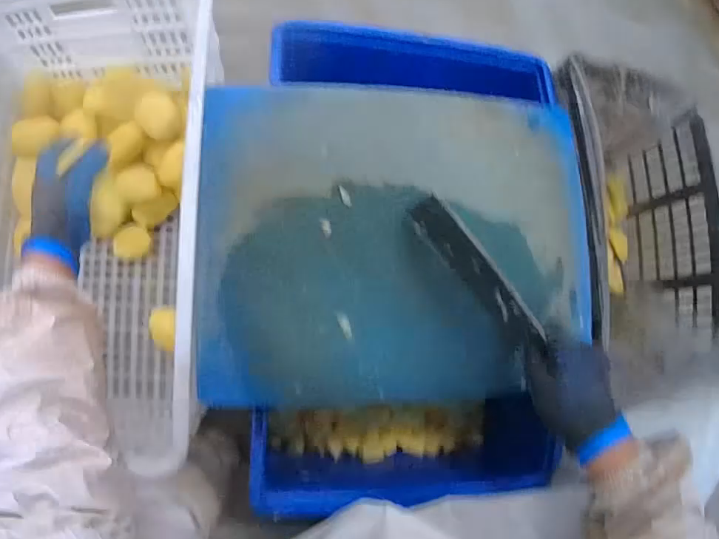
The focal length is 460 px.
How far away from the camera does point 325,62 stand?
520mm

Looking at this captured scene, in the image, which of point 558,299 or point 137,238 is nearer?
point 558,299

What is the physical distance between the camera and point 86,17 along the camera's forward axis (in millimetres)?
495

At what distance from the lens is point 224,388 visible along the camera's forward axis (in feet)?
1.408

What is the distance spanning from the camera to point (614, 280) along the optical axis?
2.698ft

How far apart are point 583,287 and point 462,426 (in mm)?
294

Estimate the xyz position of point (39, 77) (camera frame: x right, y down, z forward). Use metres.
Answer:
(-0.525, -0.330, 0.579)

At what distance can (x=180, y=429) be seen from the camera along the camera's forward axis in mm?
399

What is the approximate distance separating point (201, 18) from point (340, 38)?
174 mm

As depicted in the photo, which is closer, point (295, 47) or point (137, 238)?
point (295, 47)

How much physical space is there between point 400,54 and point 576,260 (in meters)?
0.338

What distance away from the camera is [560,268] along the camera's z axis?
0.518 meters

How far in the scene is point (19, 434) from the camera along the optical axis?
216mm

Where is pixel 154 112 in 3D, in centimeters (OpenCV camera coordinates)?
(-30.4, -24.1, 61.4)

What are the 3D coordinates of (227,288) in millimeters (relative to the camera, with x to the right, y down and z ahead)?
(-130, 20, 438)

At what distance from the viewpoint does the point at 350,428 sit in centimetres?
62.4

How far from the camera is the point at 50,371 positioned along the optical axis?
10.16 inches

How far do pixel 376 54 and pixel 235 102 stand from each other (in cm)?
20.3

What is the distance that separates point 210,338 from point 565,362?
0.342 metres

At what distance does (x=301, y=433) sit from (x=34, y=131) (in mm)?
648
